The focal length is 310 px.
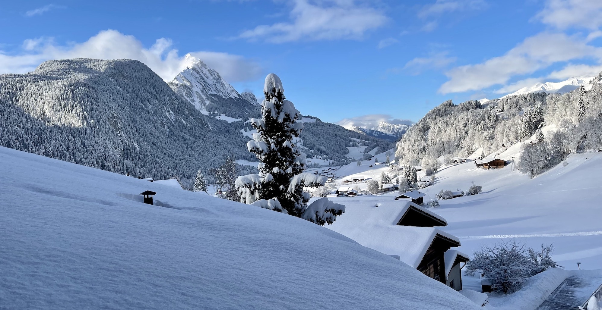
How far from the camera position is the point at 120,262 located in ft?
7.86

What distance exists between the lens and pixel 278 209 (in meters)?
12.6

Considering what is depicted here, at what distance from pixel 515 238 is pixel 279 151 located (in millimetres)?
35713

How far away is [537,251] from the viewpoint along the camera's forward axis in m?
27.7

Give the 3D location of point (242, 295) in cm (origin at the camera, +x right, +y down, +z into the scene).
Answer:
(-44, 104, 229)

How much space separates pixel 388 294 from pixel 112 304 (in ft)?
7.83

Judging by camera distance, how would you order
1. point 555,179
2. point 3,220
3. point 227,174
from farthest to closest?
point 555,179, point 227,174, point 3,220

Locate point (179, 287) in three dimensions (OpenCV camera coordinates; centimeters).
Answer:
(-87, 95, 221)

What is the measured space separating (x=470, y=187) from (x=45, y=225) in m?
88.9

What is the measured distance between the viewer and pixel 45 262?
6.93 ft

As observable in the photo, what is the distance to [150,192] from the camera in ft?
19.2

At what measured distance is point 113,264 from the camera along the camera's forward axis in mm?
2334

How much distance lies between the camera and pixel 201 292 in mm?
2193

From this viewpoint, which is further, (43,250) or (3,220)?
(3,220)

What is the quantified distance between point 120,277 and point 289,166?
11.6 meters

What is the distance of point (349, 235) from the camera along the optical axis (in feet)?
52.5

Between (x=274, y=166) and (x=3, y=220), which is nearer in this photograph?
(x=3, y=220)

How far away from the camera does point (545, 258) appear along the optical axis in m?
22.4

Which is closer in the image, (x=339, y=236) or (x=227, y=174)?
(x=339, y=236)

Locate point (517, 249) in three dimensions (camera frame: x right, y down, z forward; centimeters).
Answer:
(2075, 904, 2966)

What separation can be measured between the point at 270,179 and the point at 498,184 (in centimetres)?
8336

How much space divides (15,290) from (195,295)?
39.0 inches

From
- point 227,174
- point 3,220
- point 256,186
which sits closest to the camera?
point 3,220
